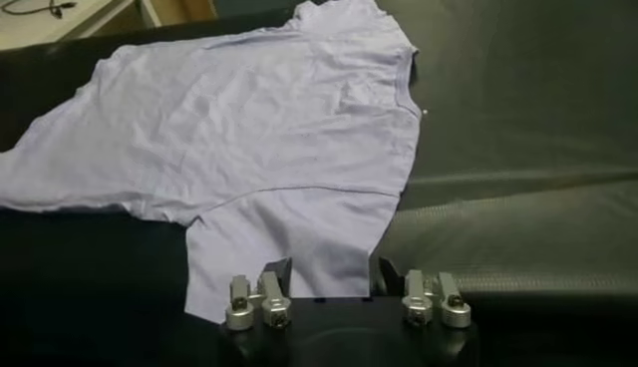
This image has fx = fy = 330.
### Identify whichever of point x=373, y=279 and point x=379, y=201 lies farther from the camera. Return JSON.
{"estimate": "point x=379, y=201"}

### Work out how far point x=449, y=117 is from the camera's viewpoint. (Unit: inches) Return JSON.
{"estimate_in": 13.9}

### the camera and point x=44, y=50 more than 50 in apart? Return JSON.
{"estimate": false}

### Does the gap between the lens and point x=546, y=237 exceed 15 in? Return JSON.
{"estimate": false}

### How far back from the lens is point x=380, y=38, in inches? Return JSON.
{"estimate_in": 19.5}

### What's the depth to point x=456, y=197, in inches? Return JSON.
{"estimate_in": 11.2}

